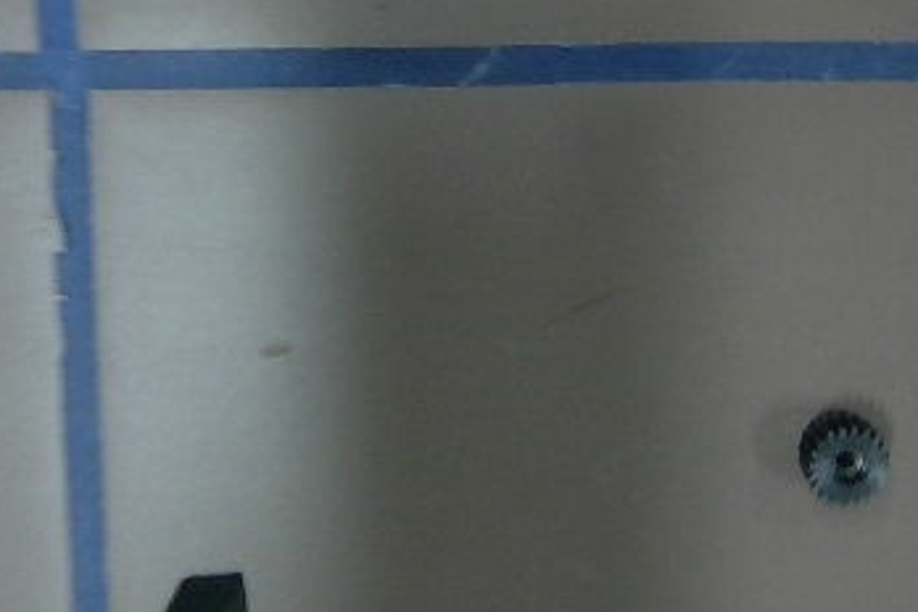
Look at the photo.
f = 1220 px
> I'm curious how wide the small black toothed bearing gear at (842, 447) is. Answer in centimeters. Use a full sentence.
The estimated width of the small black toothed bearing gear at (842, 447) is 2.0 centimeters.
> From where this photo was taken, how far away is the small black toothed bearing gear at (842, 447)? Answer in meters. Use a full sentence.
In this image, the depth of the small black toothed bearing gear at (842, 447) is roughly 0.275 meters.
